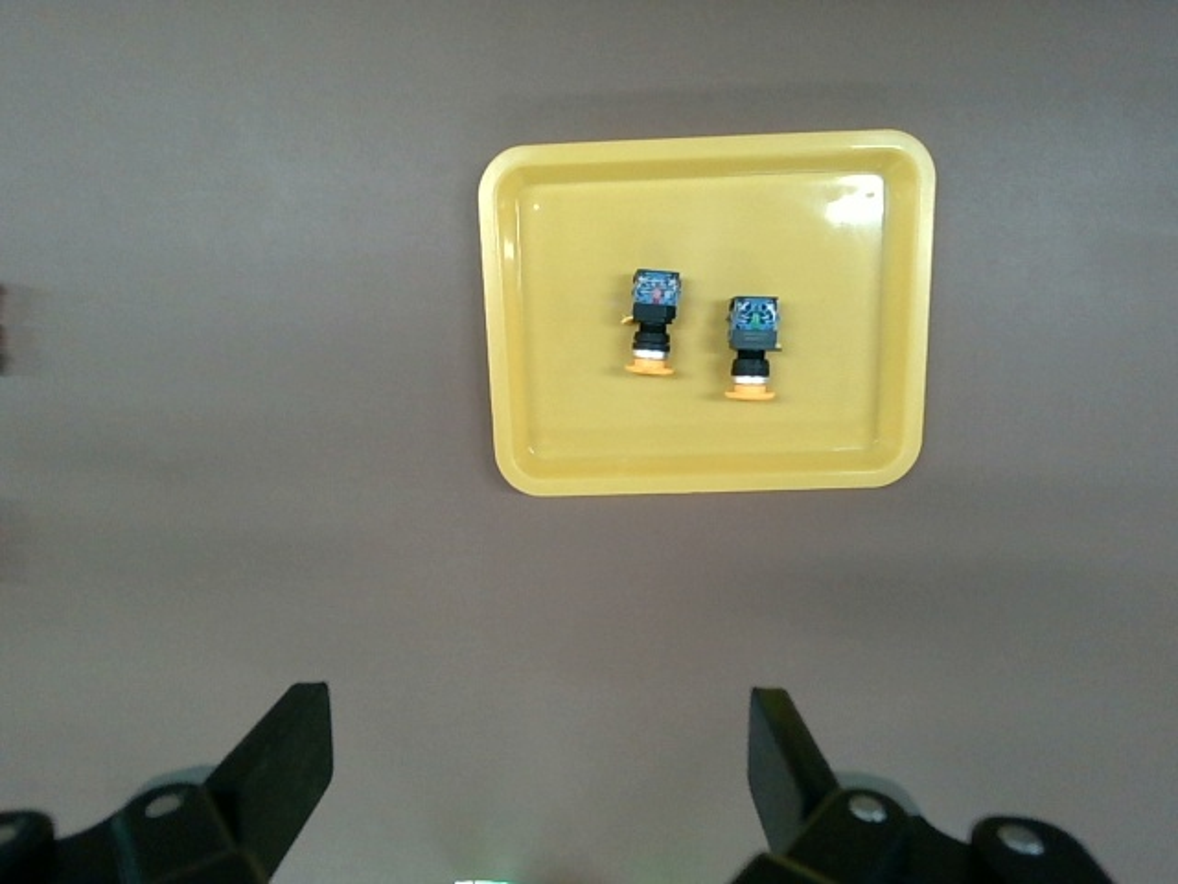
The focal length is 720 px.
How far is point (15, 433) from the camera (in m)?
0.604
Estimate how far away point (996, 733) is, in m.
0.620
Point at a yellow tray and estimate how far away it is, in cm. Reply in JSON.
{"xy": [816, 220], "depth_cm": 54.6}
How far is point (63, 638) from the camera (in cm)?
64.0
